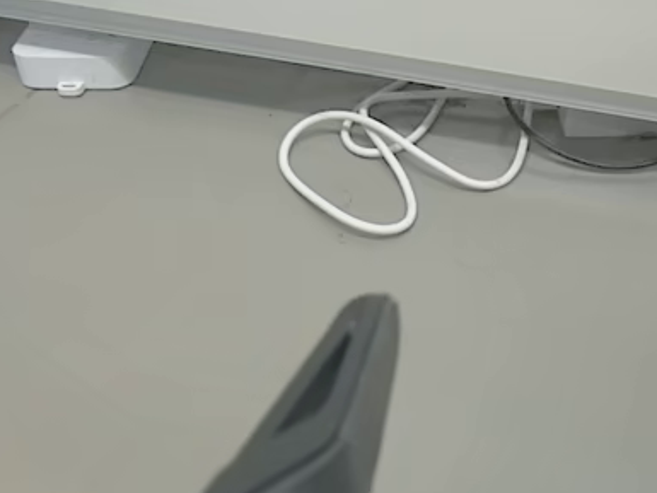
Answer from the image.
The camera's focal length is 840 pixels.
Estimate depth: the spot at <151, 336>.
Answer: Roughly 575 millimetres from the viewpoint.
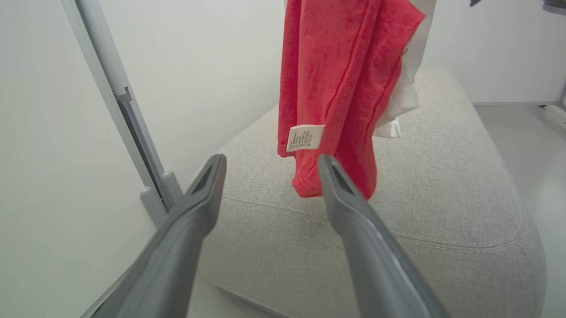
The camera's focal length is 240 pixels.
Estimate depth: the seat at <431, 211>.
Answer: Roughly 292 millimetres from the viewpoint.
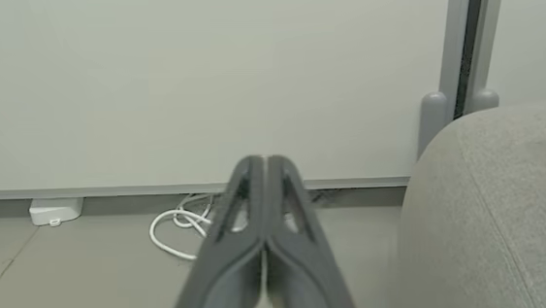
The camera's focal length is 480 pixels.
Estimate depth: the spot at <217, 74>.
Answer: Roughly 760 millimetres from the viewpoint.
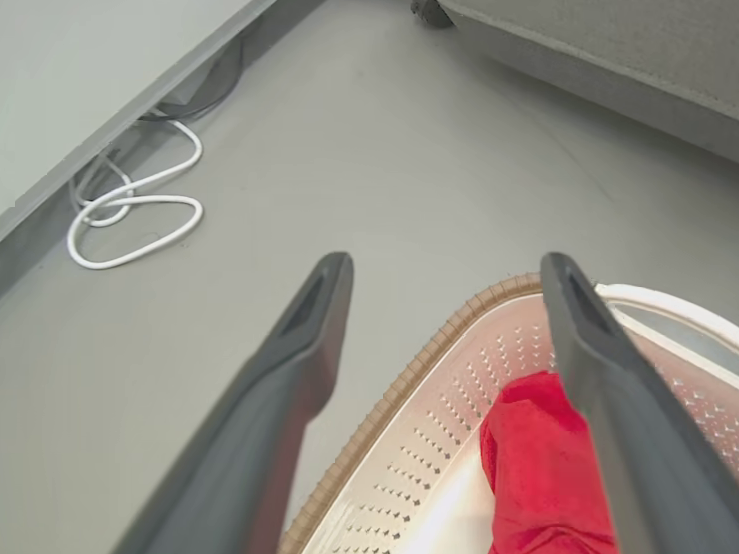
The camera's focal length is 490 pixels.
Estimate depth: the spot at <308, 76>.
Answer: Roughly 628 millimetres from the viewpoint.
